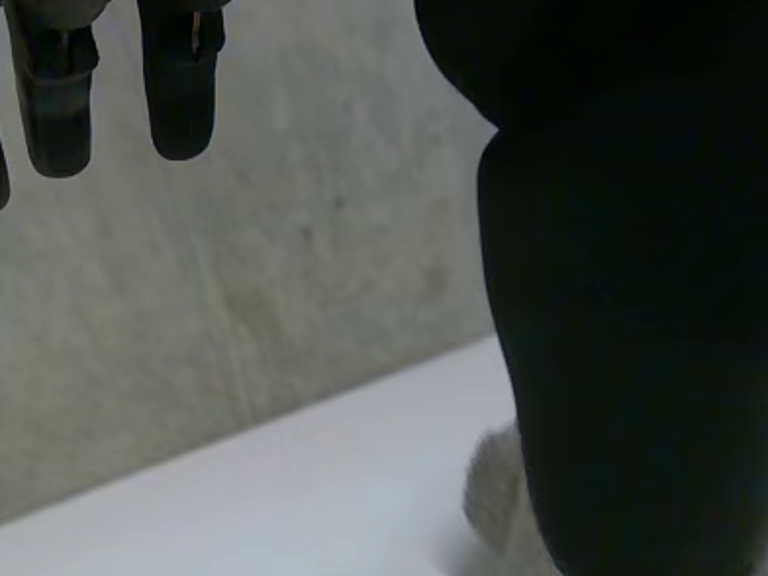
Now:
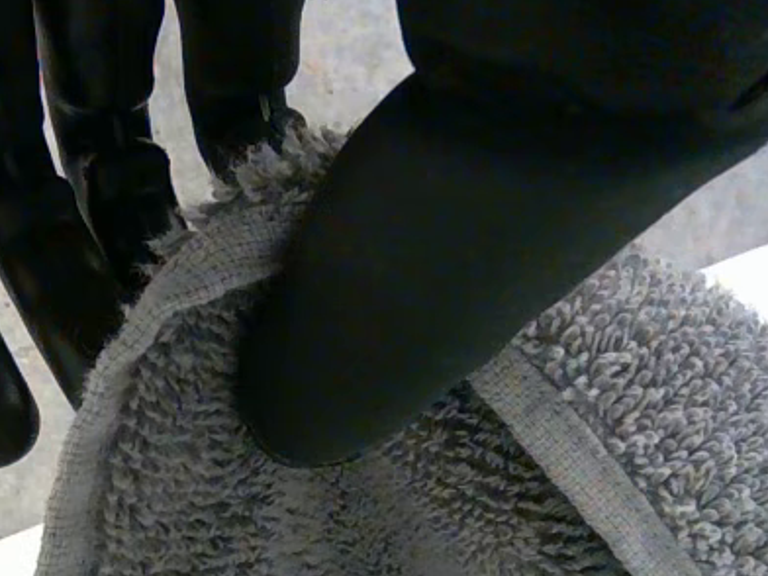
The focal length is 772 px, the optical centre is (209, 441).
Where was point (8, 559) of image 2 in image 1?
[21, 542]
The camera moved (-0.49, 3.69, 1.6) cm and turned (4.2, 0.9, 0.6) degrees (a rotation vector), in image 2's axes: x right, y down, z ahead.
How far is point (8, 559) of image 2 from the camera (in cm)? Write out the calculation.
In image 1: (21, 542)
Lens distortion: small
Corrected for the turn = (21, 542) rotated by (-4.2, -0.9, -0.6) degrees = (7, 603)
Parallax in y = 603 - 559 = 44 px
Pixels from centre = 603 - 441 = 162 px
Depth = (focal length * move down - pixels from centre * move ahead) / parallax = (772 * 3.69 - 162 * 1.6) / 44 = (2848.68 - 259.2) / 44 = 2589.48 / 44 = 58.9 cm
